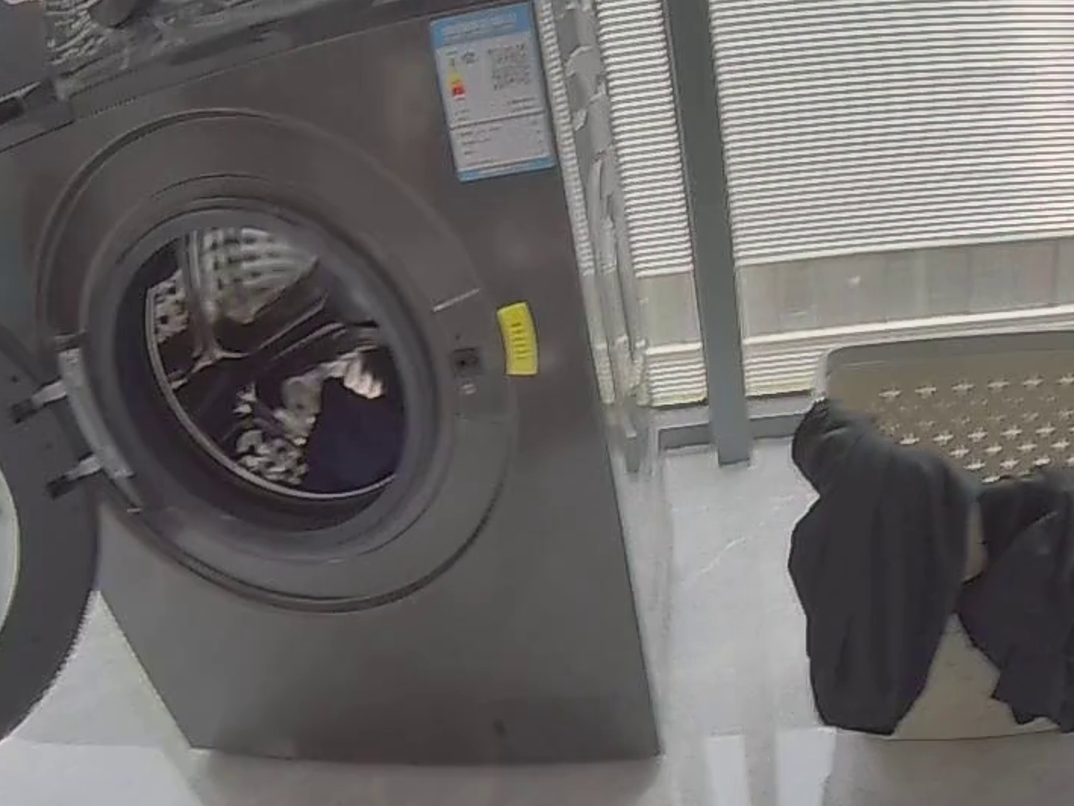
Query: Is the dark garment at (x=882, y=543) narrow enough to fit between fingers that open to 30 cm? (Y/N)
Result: Y
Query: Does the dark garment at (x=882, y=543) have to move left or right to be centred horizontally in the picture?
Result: Left
